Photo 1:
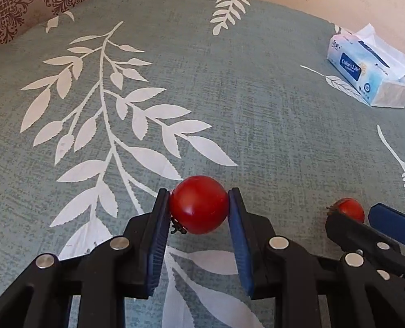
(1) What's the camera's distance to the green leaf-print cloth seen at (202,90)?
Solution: Estimated at 0.234 m.
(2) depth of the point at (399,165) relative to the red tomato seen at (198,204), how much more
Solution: Around 0.102 m deeper.
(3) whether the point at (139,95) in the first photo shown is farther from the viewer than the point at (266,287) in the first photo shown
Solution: Yes
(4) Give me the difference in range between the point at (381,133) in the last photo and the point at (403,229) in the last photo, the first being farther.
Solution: Just about 0.114 m.
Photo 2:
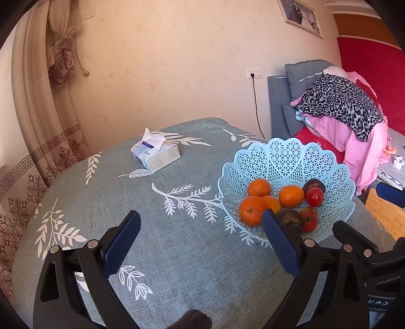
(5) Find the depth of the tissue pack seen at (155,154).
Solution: Looks like 0.362 m.
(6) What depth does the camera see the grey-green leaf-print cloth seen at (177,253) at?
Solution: The grey-green leaf-print cloth seen at (177,253) sits about 0.193 m away.
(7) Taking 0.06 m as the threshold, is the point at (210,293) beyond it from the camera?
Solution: Yes
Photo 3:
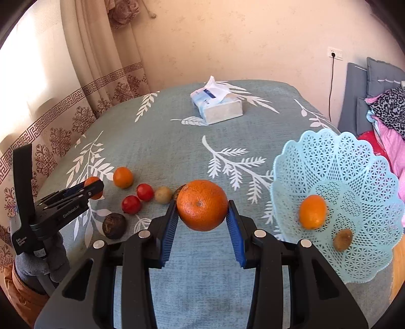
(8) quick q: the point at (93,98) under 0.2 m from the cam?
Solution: No
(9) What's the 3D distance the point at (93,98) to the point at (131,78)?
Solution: The distance is about 0.508 m.
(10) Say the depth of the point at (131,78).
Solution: Approximately 0.912 m.
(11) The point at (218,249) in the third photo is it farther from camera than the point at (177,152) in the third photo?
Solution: No
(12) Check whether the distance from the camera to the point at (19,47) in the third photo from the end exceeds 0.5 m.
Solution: No
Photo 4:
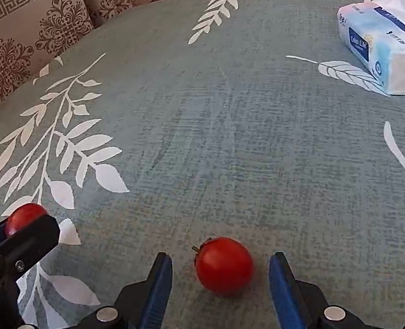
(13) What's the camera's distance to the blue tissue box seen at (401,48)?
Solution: Roughly 0.172 m from the viewpoint.
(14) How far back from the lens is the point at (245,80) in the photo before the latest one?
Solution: The depth is 0.469 m.
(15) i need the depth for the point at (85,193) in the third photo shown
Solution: Its depth is about 0.168 m.
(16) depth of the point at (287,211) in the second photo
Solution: Close to 0.164 m.
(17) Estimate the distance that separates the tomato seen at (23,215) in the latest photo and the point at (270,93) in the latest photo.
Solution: They're about 0.201 m apart.
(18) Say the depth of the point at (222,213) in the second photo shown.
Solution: Depth: 0.242 m.
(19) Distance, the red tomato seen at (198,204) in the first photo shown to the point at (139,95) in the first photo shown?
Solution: It's about 0.145 m.
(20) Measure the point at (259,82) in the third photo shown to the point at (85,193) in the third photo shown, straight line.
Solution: Roughly 0.555 m in a straight line.
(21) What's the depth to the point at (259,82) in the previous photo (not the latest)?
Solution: That's 0.446 m.
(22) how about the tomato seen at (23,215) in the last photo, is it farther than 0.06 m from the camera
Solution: Yes
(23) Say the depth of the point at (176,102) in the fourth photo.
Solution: 0.246 m or so.
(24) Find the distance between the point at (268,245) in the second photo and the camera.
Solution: The camera is 0.176 m from the point at (268,245) in the second photo.
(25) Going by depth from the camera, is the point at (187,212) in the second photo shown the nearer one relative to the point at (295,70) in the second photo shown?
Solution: Yes
